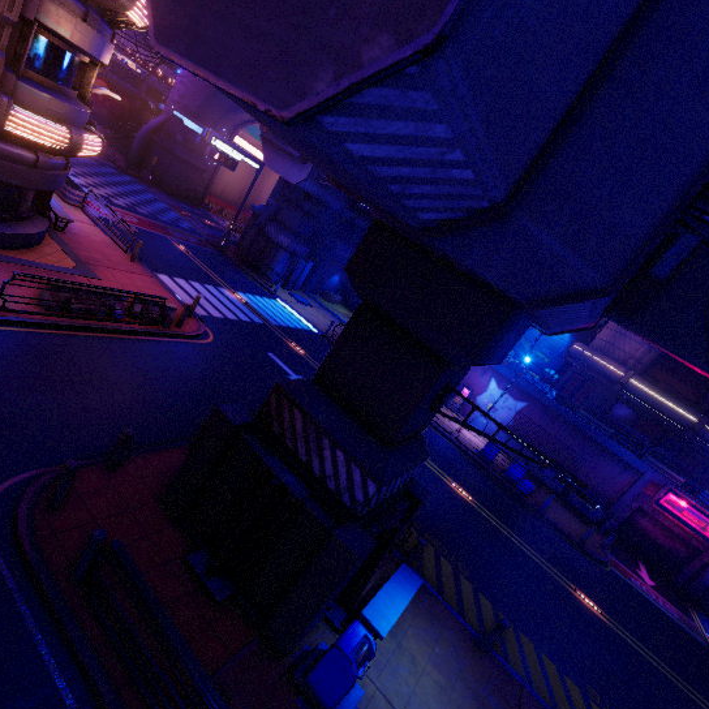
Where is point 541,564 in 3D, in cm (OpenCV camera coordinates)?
(768, 869, 1718)

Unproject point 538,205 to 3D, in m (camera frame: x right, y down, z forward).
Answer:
(2.17, -1.76, 5.01)

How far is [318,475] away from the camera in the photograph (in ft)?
25.9

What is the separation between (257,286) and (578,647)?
2641cm

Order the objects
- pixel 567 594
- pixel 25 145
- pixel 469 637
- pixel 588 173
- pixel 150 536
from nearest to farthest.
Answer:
pixel 588 173 → pixel 150 536 → pixel 469 637 → pixel 25 145 → pixel 567 594

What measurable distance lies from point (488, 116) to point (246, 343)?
1768 cm

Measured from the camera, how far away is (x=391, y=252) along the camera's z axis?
733 cm

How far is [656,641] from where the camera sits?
1702 centimetres

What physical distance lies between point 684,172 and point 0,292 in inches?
582

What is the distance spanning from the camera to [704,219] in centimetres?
559

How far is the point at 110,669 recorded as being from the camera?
232 inches

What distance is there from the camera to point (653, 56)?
460 cm

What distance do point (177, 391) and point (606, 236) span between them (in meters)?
12.1

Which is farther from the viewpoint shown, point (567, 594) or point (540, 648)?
point (567, 594)

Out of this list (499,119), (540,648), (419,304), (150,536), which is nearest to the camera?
(499,119)

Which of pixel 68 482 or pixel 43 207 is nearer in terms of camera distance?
pixel 68 482

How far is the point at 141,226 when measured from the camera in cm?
2688

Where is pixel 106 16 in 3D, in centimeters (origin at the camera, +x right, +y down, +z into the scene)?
(-794, -1077, 1336)

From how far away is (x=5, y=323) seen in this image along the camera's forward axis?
1128cm

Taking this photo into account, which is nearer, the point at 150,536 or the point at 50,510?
the point at 50,510

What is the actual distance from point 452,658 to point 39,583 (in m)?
8.79

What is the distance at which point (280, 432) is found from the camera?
8.32m

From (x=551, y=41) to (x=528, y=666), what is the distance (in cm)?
1397
